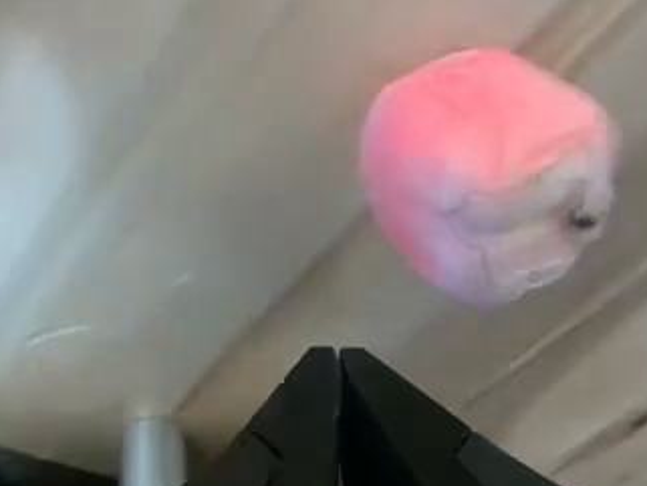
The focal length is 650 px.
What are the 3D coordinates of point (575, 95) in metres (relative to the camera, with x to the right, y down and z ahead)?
(0.034, -0.020, 0.091)

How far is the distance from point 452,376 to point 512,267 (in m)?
0.048

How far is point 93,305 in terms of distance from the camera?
0.102m

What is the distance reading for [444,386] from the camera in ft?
0.443

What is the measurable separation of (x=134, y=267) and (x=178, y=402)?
3.4 centimetres

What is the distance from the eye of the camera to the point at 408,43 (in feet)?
0.283

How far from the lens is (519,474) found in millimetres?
65

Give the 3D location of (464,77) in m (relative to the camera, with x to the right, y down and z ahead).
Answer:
(0.018, -0.021, 0.086)

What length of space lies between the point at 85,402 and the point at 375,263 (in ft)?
0.192

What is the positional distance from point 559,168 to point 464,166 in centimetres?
1.3

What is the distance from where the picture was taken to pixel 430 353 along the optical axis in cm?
12.7

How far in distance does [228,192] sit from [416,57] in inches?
1.25

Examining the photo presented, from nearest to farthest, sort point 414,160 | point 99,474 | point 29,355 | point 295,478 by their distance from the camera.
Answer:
point 295,478, point 414,160, point 29,355, point 99,474

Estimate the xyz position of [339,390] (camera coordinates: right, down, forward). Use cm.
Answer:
(0.2, 2.0, 8.8)

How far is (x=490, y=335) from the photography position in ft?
0.418

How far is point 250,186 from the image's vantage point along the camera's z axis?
95 mm

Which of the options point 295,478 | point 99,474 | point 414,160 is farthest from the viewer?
point 99,474

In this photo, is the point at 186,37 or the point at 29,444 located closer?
the point at 186,37

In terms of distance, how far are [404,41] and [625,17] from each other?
0.102ft

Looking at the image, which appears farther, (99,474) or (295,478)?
(99,474)

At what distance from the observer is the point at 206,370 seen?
0.117 m

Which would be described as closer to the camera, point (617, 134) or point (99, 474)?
point (617, 134)

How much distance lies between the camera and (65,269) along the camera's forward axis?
9.7cm
